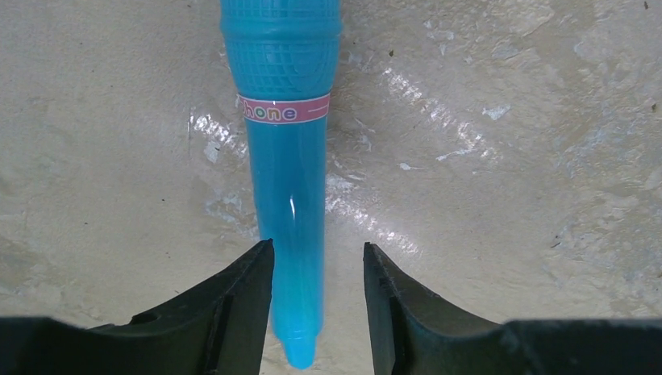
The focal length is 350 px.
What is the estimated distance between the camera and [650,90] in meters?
0.16

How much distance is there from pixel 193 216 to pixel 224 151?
45 mm

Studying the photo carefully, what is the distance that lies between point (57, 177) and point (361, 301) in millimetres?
187

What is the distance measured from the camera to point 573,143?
0.18 metres

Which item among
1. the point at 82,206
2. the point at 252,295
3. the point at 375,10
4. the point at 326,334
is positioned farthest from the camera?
the point at 326,334

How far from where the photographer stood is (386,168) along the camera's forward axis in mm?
182

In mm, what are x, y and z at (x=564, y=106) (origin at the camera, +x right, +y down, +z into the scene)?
(115, -40, 167)

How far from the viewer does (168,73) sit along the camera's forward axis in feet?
0.53

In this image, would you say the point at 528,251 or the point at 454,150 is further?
the point at 528,251

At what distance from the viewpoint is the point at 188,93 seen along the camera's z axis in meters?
0.17

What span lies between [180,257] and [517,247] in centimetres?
20.2

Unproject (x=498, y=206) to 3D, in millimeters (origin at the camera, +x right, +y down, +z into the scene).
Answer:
(94, 10, 192)

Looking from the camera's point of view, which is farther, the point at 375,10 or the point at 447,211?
the point at 447,211

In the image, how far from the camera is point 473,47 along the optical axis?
0.16 meters

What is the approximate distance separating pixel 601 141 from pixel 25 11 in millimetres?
278

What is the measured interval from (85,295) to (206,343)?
0.671ft

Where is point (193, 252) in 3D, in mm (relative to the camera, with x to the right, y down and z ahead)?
(-82, 39, 206)

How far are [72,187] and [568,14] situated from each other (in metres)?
0.26

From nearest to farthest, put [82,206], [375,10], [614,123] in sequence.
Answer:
[375,10] < [614,123] < [82,206]

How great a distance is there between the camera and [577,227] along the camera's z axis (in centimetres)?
19.8

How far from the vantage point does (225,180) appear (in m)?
0.18

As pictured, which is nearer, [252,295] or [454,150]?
[252,295]

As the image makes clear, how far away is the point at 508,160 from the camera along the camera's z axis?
0.18m
